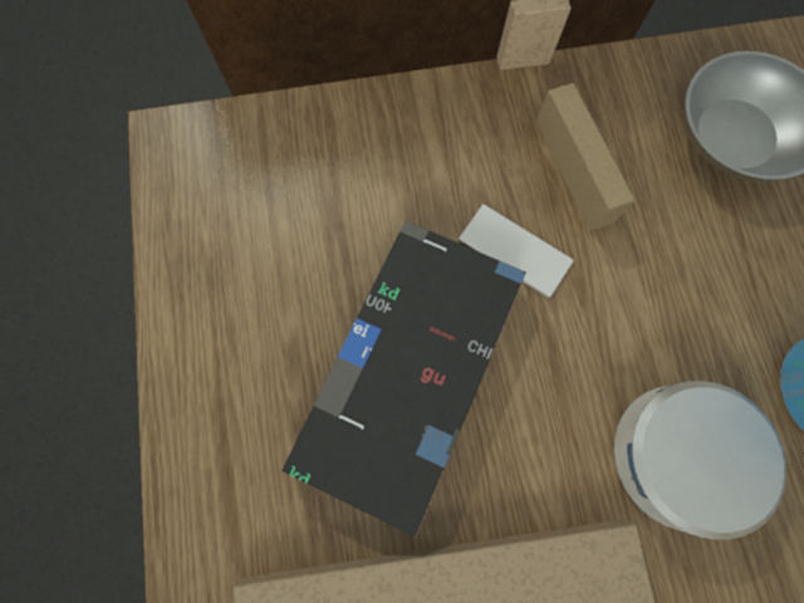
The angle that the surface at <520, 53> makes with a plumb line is 0 deg.
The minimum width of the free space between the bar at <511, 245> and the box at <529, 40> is 0.113m.
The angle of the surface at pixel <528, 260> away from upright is 90 deg.
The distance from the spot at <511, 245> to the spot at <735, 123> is 0.191m.
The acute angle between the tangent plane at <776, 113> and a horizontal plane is 36 deg.
